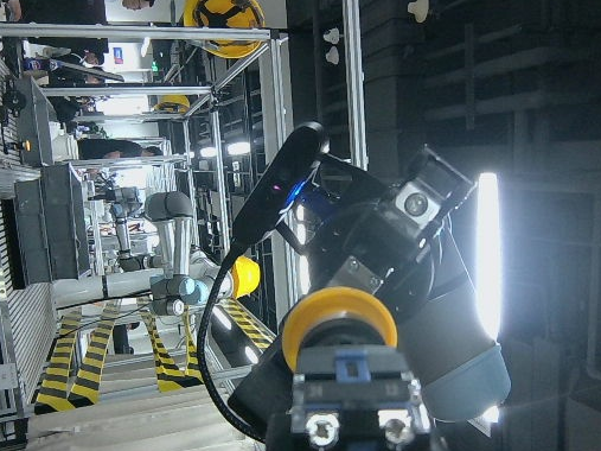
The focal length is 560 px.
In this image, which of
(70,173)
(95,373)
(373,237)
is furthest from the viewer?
(95,373)

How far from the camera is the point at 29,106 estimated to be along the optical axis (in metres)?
2.197

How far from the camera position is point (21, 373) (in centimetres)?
177.5

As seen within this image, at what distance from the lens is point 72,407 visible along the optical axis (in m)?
1.834

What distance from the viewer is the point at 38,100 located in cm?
226.0

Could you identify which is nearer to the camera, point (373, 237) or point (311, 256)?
point (373, 237)

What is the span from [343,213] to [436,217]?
0.058 metres

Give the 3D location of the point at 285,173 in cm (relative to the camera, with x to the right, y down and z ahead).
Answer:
(-0.9, -3.0, 33.1)

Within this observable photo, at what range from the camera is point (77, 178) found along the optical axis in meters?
1.926

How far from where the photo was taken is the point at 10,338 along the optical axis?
1.702 m

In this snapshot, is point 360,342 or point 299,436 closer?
point 299,436

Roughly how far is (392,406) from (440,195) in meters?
0.155

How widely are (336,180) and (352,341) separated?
20.1 centimetres

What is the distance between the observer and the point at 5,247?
1742 mm

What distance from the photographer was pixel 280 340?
0.916ft

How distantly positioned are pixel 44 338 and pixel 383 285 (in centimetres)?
238.5

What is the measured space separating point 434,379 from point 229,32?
1611 millimetres

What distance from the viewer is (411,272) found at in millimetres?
276

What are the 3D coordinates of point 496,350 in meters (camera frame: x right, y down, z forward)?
(0.156, 0.100, 0.436)

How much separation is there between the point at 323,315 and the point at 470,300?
10.51 inches

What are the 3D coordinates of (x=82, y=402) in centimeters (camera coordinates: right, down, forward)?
(-73.1, 59.5, 185.3)

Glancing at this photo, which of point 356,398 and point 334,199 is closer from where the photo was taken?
point 356,398

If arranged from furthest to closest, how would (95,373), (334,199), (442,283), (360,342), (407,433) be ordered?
(95,373)
(442,283)
(334,199)
(360,342)
(407,433)
